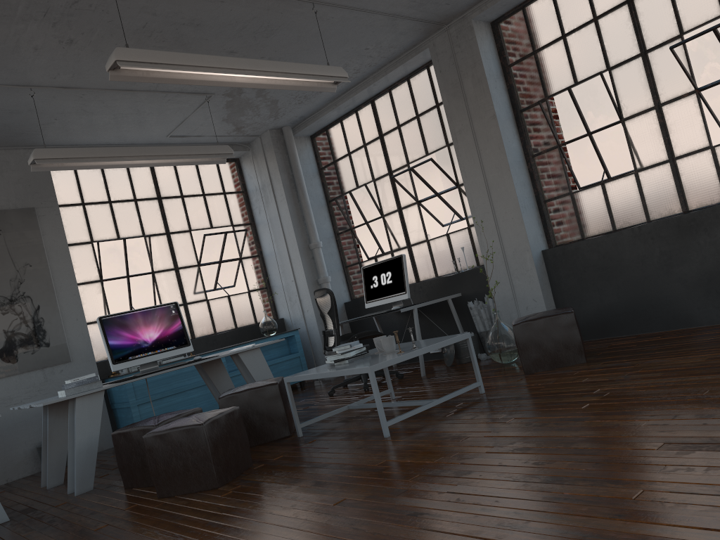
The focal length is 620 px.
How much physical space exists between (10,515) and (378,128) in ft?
17.5

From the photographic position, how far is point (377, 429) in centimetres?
413

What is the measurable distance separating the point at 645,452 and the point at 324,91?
368cm

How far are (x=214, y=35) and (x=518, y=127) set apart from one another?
9.55 feet

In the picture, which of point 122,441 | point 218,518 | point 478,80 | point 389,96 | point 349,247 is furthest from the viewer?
point 349,247

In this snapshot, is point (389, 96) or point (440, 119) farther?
point (389, 96)

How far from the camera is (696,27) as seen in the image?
4759 millimetres

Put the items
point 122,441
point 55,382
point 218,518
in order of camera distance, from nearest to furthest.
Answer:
point 218,518
point 122,441
point 55,382

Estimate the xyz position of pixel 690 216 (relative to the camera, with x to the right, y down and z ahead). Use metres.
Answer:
(2.58, -0.56, 4.88)

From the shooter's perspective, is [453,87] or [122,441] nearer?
[122,441]

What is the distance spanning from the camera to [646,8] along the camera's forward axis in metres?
5.01

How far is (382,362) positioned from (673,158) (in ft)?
10.0

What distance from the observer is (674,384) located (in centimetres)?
336

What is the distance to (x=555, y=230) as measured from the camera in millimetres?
5932

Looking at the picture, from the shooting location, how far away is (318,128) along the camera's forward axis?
807 centimetres

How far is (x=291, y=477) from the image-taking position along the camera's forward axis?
342 centimetres

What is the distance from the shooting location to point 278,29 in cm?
529

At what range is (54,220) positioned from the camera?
21.6 feet

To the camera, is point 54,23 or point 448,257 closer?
point 54,23

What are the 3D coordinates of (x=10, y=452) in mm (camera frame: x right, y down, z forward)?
(-3331, 1575, 5947)

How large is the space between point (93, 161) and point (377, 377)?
11.7 ft

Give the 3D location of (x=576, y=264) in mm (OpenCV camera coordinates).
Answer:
(1968, -205, 5656)

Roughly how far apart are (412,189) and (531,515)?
525 centimetres
